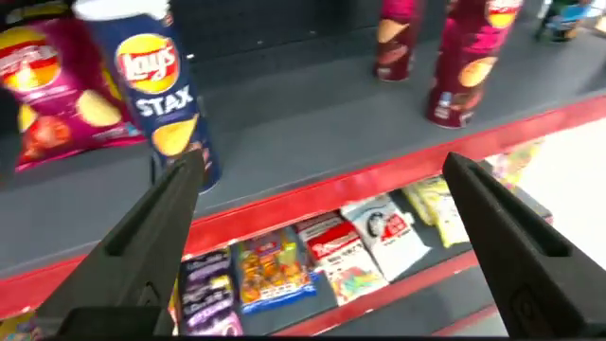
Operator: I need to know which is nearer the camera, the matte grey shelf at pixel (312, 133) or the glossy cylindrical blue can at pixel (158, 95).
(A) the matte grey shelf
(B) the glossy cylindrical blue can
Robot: (B) the glossy cylindrical blue can
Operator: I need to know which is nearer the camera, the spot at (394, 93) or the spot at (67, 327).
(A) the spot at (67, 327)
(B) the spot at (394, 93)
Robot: (A) the spot at (67, 327)
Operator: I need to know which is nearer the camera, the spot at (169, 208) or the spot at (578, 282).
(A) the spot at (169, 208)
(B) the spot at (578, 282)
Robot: (B) the spot at (578, 282)
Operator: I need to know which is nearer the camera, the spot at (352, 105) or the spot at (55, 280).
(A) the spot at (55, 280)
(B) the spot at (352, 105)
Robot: (A) the spot at (55, 280)
